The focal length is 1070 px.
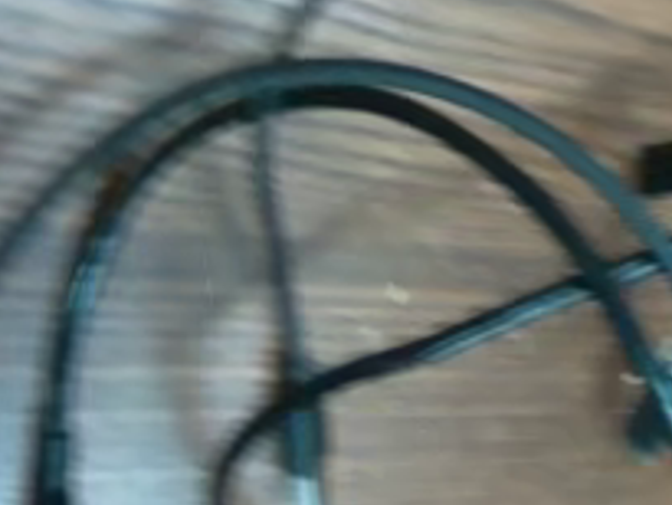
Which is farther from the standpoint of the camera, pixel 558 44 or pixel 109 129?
pixel 558 44

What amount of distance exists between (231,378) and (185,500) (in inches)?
1.15

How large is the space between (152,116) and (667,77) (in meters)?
0.12

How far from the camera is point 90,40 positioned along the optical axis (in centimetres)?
21.5

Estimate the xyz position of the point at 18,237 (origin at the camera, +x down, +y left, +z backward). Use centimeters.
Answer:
(-0.3, 5.7, -22.1)

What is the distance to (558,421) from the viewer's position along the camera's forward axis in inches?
10.86

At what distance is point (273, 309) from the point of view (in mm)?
242

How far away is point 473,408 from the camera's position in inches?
10.44

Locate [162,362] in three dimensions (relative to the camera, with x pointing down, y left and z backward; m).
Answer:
(0.023, 0.034, -0.237)

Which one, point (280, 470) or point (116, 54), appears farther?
point (280, 470)

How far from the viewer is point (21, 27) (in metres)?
0.21

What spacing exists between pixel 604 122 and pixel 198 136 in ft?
0.31

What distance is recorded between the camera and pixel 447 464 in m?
0.27

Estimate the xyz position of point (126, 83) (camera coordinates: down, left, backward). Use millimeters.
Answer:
(-32, 37, -218)

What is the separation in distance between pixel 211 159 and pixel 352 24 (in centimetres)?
4.0

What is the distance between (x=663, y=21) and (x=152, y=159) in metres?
0.12

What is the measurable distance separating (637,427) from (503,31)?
118 mm

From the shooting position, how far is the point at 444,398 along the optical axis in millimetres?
262

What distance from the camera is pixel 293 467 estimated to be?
0.833 ft

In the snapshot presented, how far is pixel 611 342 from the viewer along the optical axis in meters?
0.27

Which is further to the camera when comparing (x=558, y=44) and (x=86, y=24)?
(x=558, y=44)
